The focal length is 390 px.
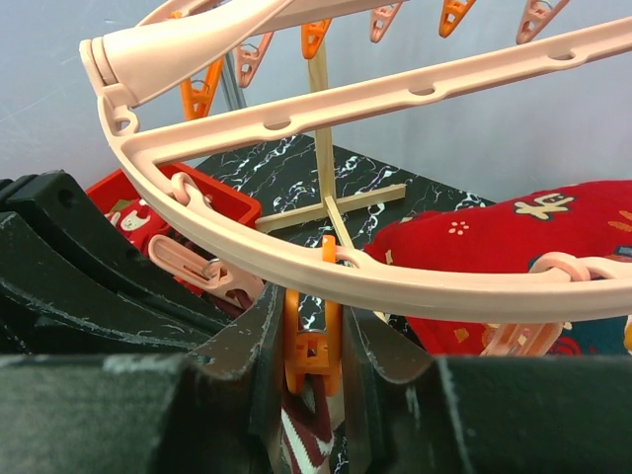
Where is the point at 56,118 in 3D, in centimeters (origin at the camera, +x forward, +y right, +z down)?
(60.5, -41.6, -19.5)

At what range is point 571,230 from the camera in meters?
0.397

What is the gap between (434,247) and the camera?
451 mm

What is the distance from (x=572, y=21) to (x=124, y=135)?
0.495 meters

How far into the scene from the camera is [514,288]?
0.302 feet

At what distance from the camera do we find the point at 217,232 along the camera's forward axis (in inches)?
4.56

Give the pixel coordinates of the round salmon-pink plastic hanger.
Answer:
[395,285]

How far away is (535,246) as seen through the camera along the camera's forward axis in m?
0.395

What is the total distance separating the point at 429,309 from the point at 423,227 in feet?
1.297

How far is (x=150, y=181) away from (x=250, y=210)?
0.445 m

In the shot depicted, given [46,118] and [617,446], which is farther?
[46,118]

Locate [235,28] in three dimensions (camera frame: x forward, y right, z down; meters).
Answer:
(0.174, -0.038, -0.097)

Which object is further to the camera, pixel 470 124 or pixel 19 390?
pixel 470 124

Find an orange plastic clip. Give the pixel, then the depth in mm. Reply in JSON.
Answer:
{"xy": [312, 356], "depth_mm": 117}

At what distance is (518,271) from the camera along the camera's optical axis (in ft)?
1.267

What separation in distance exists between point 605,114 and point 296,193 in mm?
466

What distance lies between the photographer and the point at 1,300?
120 mm

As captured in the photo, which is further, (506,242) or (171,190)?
(506,242)

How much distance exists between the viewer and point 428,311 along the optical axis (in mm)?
99
